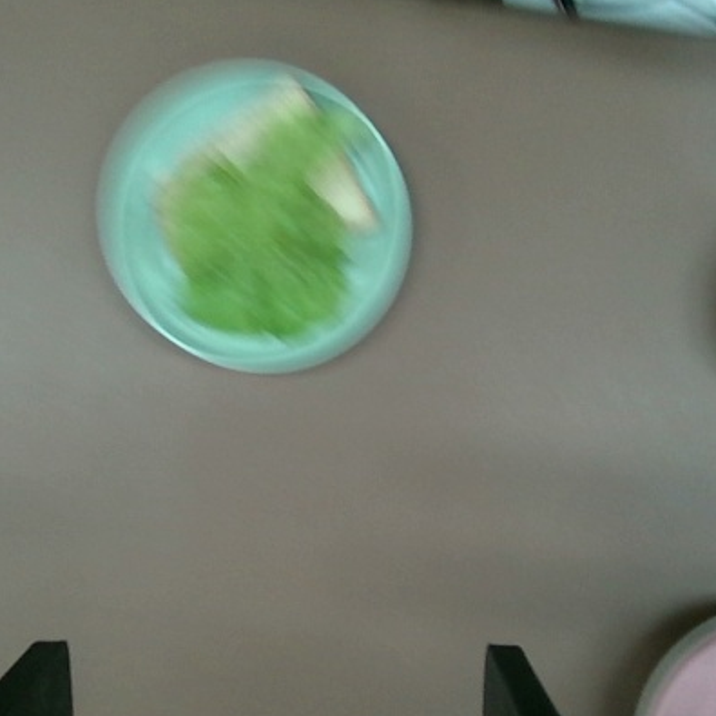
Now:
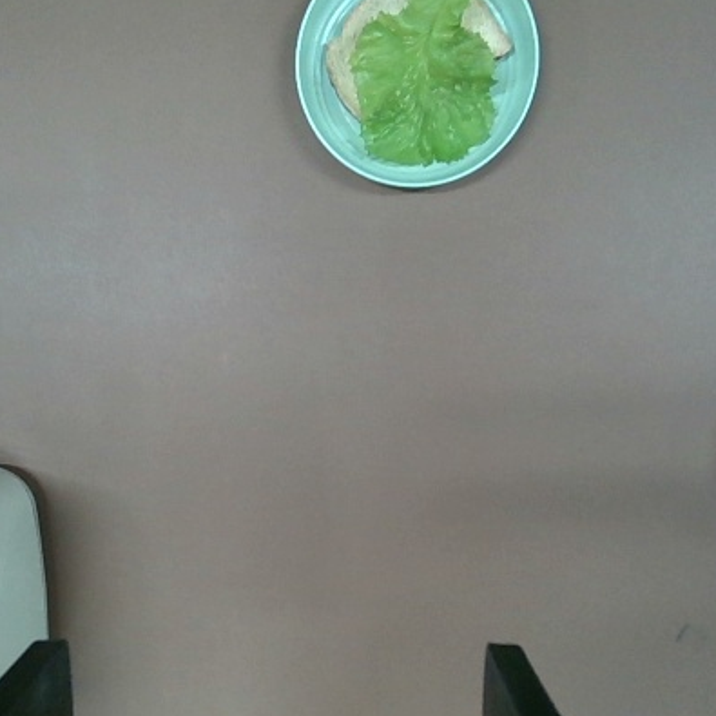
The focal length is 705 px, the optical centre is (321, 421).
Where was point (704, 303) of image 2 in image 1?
[572, 559]
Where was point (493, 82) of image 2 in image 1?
[350, 261]
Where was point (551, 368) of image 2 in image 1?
[381, 610]
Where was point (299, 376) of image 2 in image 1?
[67, 570]
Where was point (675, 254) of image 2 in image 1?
[544, 495]
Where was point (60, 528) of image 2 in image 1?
out of view
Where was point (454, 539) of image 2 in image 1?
out of view
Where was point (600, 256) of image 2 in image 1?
[457, 483]
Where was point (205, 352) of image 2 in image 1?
out of view
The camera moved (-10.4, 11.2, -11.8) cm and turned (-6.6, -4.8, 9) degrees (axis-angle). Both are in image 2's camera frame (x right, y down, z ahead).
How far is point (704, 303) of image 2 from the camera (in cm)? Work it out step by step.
Same point in image 1: (572, 559)
Lens distortion: small
Corrected for the turn = (572, 559) rotated by (6.6, 4.8, -9) degrees = (650, 434)
Parallax in y = 434 - 303 = 131 px
Pixels from centre = 434 - 421 = 13 px
Depth = (focal length * move down - pixels from centre * move ahead) / parallax = (705 * 11.2 - 13 * (-11.8)) / 131 = (7896 - (-153.4)) / 131 = 8049.4 / 131 = 61.4 cm
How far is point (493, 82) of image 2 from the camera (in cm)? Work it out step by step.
Same point in image 1: (350, 261)
Lens distortion: small
Corrected for the turn = (350, 261) rotated by (6.6, 4.8, -9) degrees = (378, 165)
Parallax in x = 378 - 493 = -115 px
Pixels from centre = 378 - 321 = 57 px
Depth = (focal length * move right - pixels from centre * move ahead) / parallax = (705 * (-10.4) - 57 * (-11.8)) / (-115) = (-7332 - (-672.6)) / (-115) = -6659.4 / (-115) = 57.9 cm
